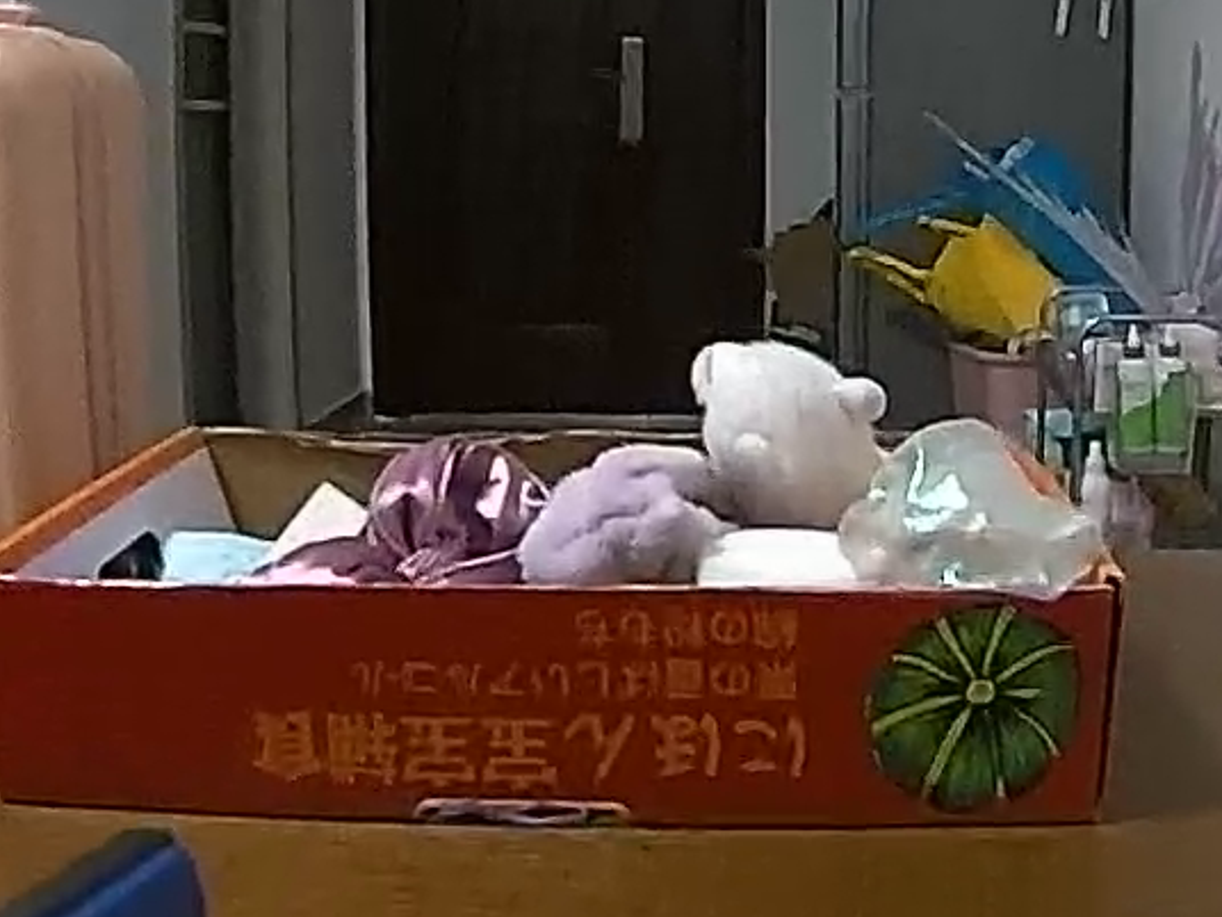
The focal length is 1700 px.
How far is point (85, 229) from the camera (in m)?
0.670
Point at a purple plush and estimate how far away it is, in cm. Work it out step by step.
Pixel: (616, 521)
Opposite edges: (529, 520), (714, 512)
Apparent size = sqrt((714 - 529)**2 + (520 - 512)**2) = 185 px
True size ~ 5.5 cm
Depth = focal length * true size / apparent size = 1700 * 5.5 / 185 = 50.5 cm
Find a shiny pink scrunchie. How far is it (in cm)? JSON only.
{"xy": [452, 505], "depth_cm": 54.9}
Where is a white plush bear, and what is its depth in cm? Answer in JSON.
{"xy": [787, 429], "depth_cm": 53.3}
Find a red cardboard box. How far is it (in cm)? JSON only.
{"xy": [532, 710], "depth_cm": 45.7}
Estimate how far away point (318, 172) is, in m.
4.510
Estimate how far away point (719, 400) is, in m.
0.543
